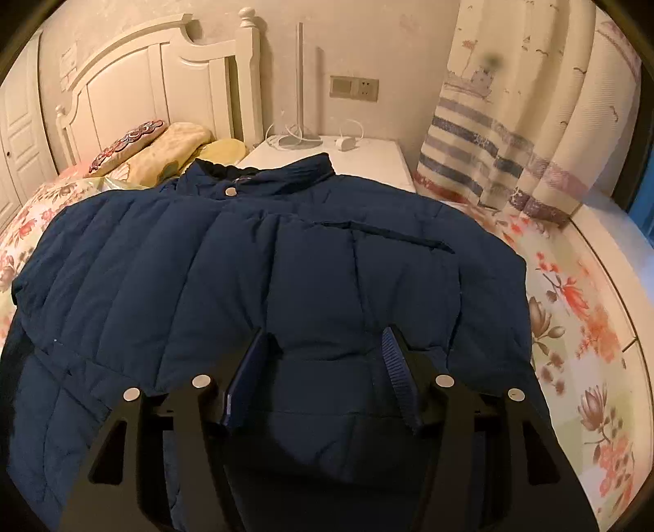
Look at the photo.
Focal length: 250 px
At what distance from the camera does the point at (157,373) appear? (in inches) 3.9 inches.
The point at (323,281) nearer to the lens than the point at (367,357)? No.
The point at (304,99) to the point at (367,357), how far? (in inches) 37.6 inches.
From the point at (157,373), how far is the point at (323,281)? (in inches) 4.0 inches.
